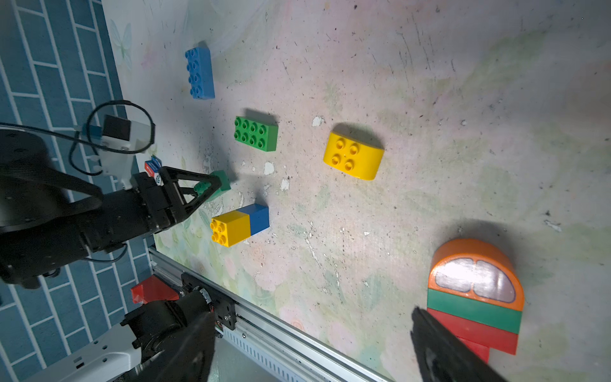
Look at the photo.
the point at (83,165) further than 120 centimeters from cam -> No
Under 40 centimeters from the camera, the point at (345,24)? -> Yes
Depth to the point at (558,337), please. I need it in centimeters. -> About 17.8 centimeters
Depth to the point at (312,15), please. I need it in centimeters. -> About 23.6 centimeters
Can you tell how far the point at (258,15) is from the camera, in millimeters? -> About 274 millimeters
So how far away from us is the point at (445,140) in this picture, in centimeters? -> About 19.3 centimeters
